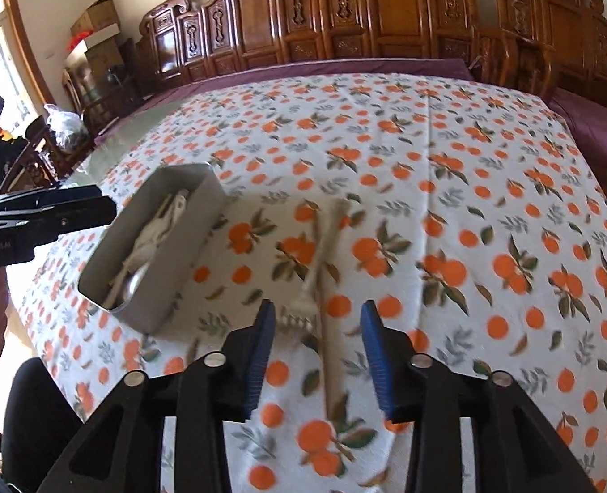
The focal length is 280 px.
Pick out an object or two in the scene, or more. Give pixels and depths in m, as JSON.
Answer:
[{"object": "thin chopstick", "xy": [325, 369], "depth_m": 0.193}, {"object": "pale fork", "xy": [315, 261], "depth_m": 0.255}, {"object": "table", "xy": [476, 189], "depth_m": 0.265}, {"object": "tray", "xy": [176, 261], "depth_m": 0.261}]

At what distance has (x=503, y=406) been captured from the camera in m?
0.05

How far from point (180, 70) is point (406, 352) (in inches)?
75.44

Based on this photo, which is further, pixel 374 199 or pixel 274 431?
pixel 374 199

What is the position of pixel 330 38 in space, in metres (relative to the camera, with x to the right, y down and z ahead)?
(0.109, -0.946, 0.992)

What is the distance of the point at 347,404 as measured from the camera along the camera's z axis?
173 millimetres

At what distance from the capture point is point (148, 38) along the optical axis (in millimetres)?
1261

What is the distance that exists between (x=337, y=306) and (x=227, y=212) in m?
0.18

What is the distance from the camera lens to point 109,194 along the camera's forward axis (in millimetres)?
463

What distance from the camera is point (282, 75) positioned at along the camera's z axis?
99.8 cm

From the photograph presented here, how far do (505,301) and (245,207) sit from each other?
0.964ft

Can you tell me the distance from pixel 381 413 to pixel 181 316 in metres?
0.20

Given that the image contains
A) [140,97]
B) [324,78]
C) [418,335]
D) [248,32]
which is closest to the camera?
[418,335]

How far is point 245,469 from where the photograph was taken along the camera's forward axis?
0.15 meters

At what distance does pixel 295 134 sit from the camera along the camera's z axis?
1.349 ft

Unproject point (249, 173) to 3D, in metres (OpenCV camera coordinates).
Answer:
(-0.076, -0.101, 0.369)

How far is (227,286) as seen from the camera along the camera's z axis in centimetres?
26.0
